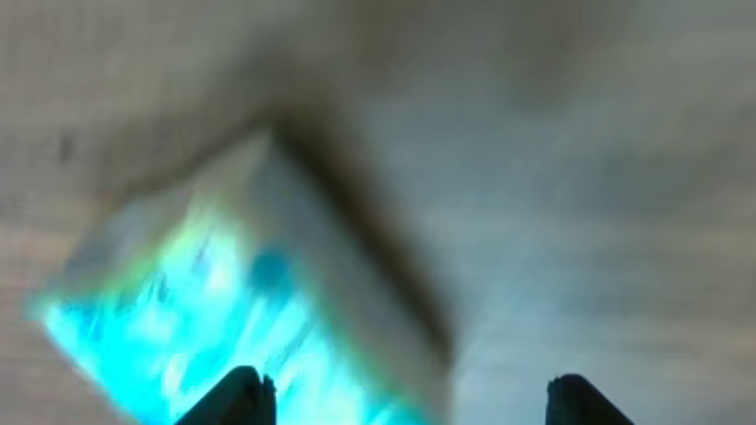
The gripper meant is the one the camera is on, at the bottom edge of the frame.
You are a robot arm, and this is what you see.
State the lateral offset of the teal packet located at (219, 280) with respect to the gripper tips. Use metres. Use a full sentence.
Measured left/right from the fingertips, the teal packet located at (219, 280) sits 0.034 m to the left.

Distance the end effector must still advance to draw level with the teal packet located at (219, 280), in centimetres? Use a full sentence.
In the pointing direction, the distance still to close between the jaws and the teal packet located at (219, 280) is 1.9 cm.

